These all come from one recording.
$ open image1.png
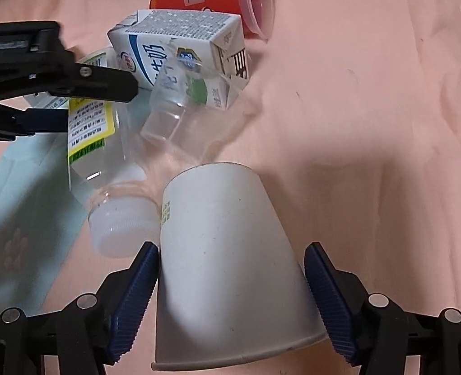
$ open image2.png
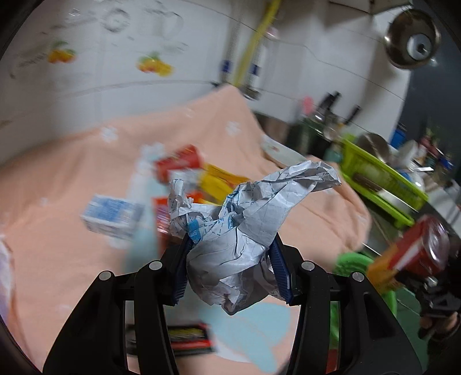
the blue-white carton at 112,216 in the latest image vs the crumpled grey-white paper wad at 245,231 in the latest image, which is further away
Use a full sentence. Comparing the crumpled grey-white paper wad at 245,231 in the latest image and the blue-white carton at 112,216 in the latest image, the more distant object is the blue-white carton.
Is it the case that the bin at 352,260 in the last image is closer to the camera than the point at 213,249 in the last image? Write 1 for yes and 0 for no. 0
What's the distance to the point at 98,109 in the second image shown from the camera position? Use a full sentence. The point at 98,109 in the second image shown sits 28.4 centimeters from the camera.
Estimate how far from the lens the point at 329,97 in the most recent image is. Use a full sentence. The depth at the point at 329,97 in the most recent image is 70.4 centimeters.
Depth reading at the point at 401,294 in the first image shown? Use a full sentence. The point at 401,294 in the first image shown sits 12.5 centimeters from the camera.
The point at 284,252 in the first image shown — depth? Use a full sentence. The point at 284,252 in the first image shown sits 10.8 centimeters from the camera.
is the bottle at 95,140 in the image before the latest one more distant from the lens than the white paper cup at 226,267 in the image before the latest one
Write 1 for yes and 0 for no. 1
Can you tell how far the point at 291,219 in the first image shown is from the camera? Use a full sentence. Judging by eye, the point at 291,219 in the first image shown is 16.0 centimeters from the camera.
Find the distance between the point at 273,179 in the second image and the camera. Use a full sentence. The point at 273,179 in the second image appears at a camera distance of 10.2 centimeters.
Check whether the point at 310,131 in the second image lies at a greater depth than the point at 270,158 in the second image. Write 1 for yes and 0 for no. 1
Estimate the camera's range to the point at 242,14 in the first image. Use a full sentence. The camera sees the point at 242,14 in the first image at a depth of 21.0 centimeters.
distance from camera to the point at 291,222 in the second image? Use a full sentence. Looking through the camera, the point at 291,222 in the second image is about 38.2 centimeters away.
